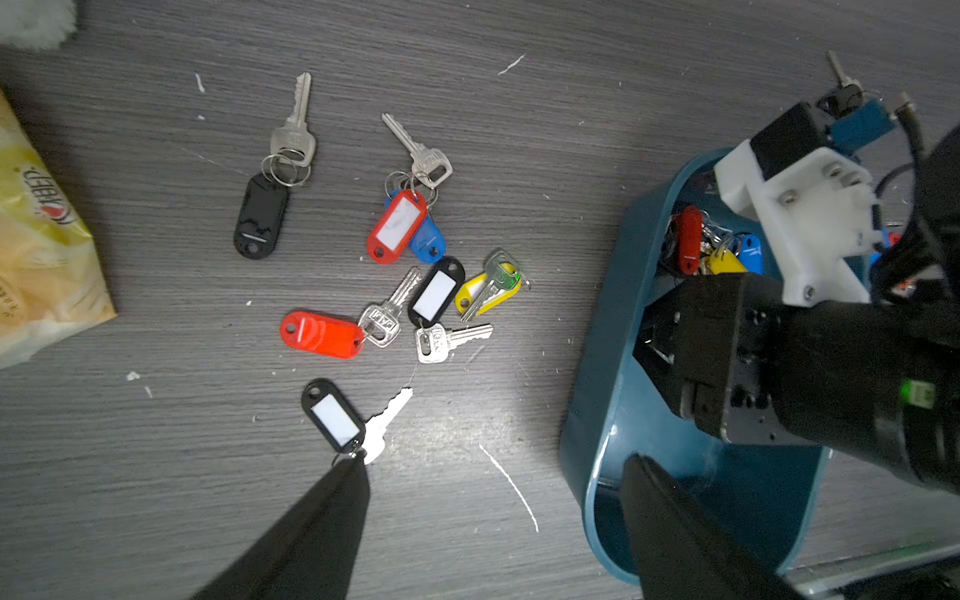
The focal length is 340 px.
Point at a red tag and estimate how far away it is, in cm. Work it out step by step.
Position in the image: (388, 240)
Edges: (374, 260), (419, 193)
Apparent size = sqrt((419 - 374)^2 + (260 - 193)^2) = 81 px
Actual size: about 4.9 cm
Depth = focal length * actual size / apparent size = 340 * 4.9 / 81 = 20.6 cm
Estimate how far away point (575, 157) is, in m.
0.243
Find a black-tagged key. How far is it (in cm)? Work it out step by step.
Position in the image: (265, 198)
Edges: (249, 258), (271, 180)
Apparent size = sqrt((271 - 249)^2 + (258 - 180)^2) = 81 px
Actual size: about 4.5 cm
Depth = focal length * actual size / apparent size = 340 * 4.5 / 81 = 18.9 cm
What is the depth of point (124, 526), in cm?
19.2
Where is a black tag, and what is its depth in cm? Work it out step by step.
Position in the image: (441, 284)
Edges: (414, 324), (457, 260)
Apparent size = sqrt((457 - 414)^2 + (324 - 260)^2) = 77 px
Actual size: about 4.9 cm
Depth = focal length * actual size / apparent size = 340 * 4.9 / 77 = 21.6 cm
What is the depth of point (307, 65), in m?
0.203
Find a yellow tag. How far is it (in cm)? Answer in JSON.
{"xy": [471, 288], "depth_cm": 22.8}
